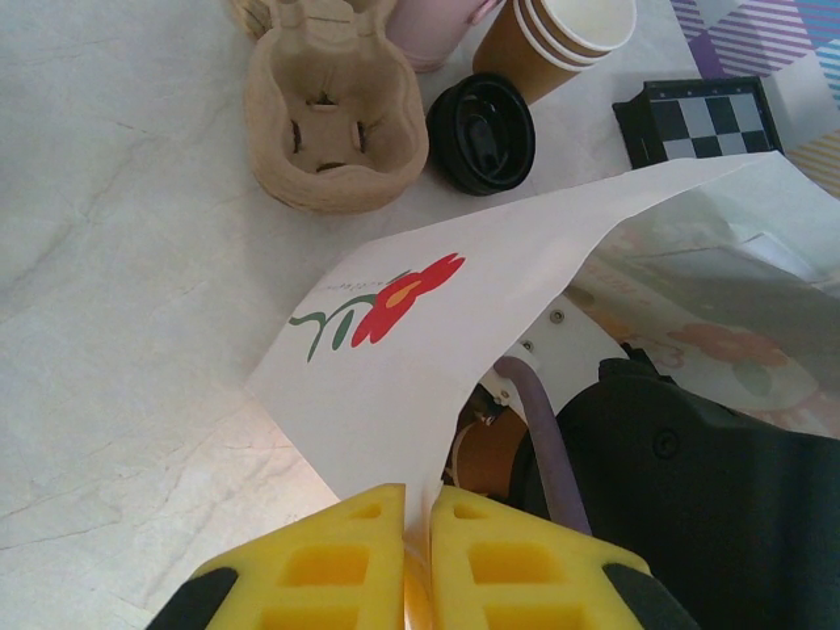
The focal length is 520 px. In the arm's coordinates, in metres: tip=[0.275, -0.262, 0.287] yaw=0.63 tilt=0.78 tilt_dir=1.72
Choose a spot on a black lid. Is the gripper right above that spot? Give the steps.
Black lid: pixel (479, 124)
Going straight down, the gripper lands at: (347, 489)
Error right in the picture ~ 0.162 m
Error up in the picture ~ 0.253 m
Picture right, in the arm's axes = (cos(yaw), sin(yaw)) = (cos(0.63), sin(0.63)) = (0.808, 0.589)
Picture up, in the arm's axes = (-sin(yaw), cos(yaw)) = (-0.589, 0.808)
Move = error right * picture right + error up * picture up = 0.162 * (0.808, 0.589) + 0.253 * (-0.589, 0.808) = (-0.018, 0.300) m
Goal = tip + move = (0.275, -0.262) + (-0.018, 0.300) = (0.257, 0.038) m
Distance to move = sqrt((-0.018)**2 + 0.300**2) = 0.301 m
Lined up (within 0.02 m)? 0.301 >= 0.02, so no
